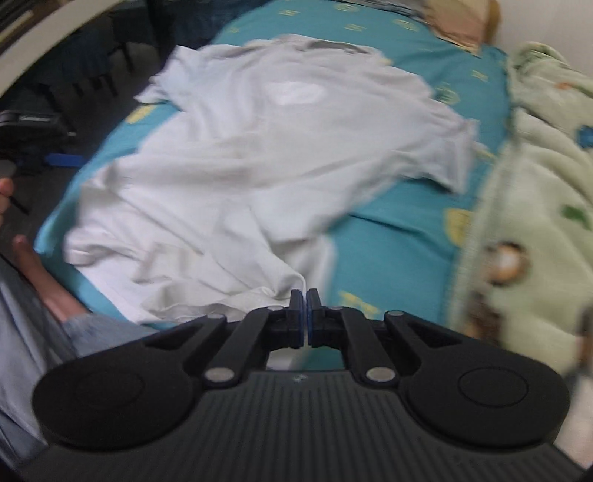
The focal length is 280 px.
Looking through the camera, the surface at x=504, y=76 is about 57 centimeters away.
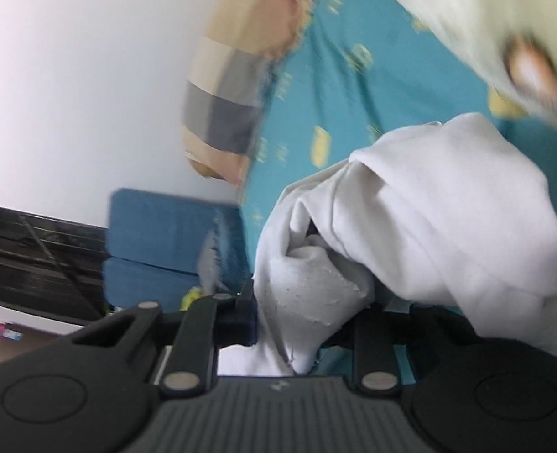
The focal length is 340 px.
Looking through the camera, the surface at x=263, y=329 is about 10 centimeters away.
